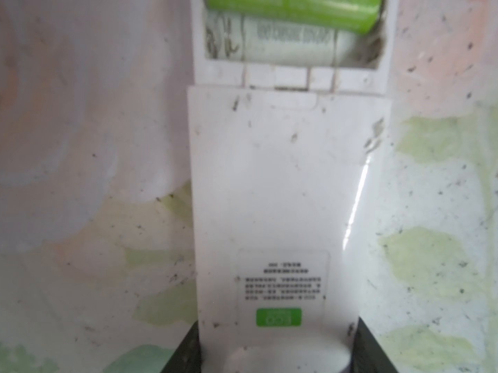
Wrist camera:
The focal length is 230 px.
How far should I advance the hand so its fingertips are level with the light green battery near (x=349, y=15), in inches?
The light green battery near (x=349, y=15): 0.7 inches.
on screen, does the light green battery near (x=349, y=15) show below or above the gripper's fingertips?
In the 2D image, the light green battery near (x=349, y=15) is above the gripper's fingertips.
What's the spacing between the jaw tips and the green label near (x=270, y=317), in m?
approx 0.025 meters
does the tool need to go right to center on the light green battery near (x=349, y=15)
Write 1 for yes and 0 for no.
1
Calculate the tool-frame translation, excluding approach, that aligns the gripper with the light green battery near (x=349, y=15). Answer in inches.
It's 0.8 inches right and 4.0 inches up.
